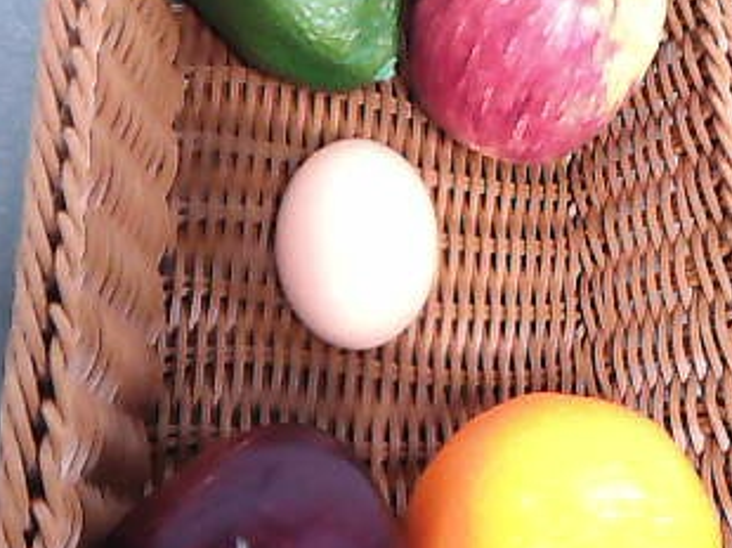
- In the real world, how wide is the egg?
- 43 millimeters
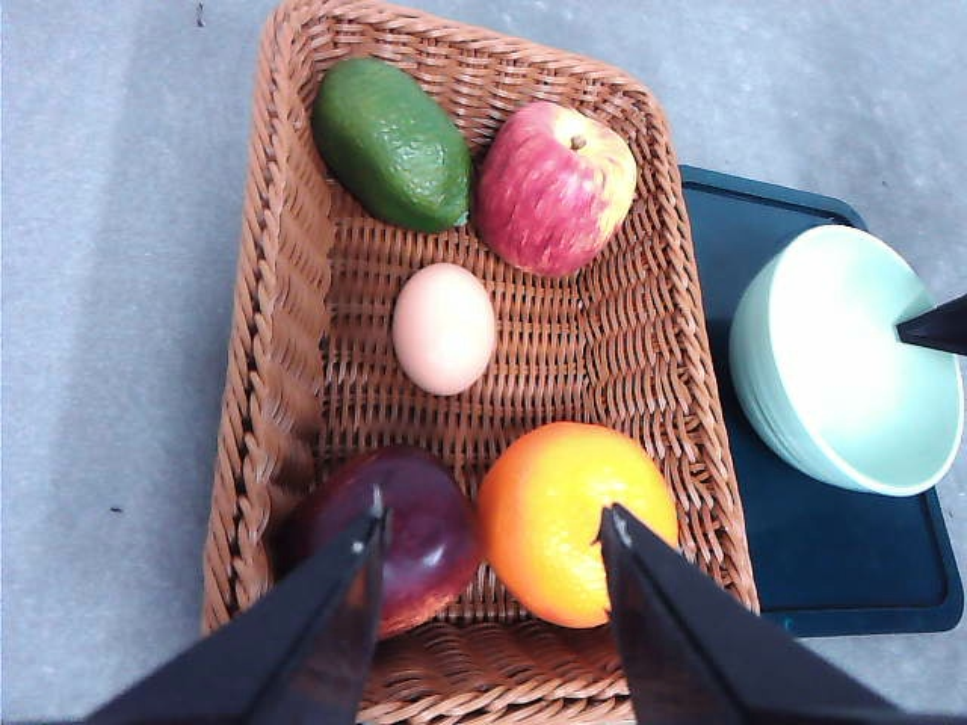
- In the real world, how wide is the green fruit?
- 54 millimeters
